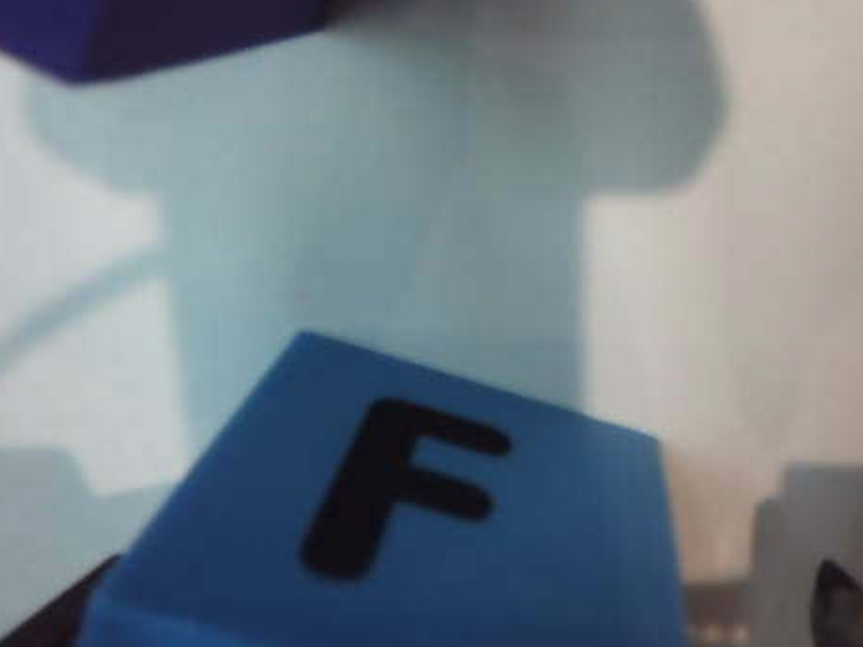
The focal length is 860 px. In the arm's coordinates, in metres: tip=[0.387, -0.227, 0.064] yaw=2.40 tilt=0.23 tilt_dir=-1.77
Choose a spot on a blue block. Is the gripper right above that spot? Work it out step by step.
Blue block: at (403, 549)
Spot straight below the gripper: (511, 459)
Offset right in the image ≈ -0.004 m
Offset up in the image ≈ 0.013 m, after correcting for the viewing angle (in raw pixels, the point is below the landing spot)
Image right, in the arm's axes = (cos(yaw), sin(yaw)) = (cos(2.40), sin(2.40)) = (-0.737, 0.675)
Image up, in the arm's axes = (-sin(yaw), cos(yaw)) = (-0.675, -0.737)
Move = offset right * image right + offset up * image up = -0.004 * (-0.737, 0.675) + 0.013 * (-0.675, -0.737) = (-0.006, -0.012) m
Target = tip + move = (0.387, -0.227) + (-0.006, -0.012) = (0.381, -0.239) m
Distance to move = sqrt((-0.006)^2 + (-0.012)^2) = 0.013 m
Lined up (within 0.02 m)? 0.013 < 0.02, so yes
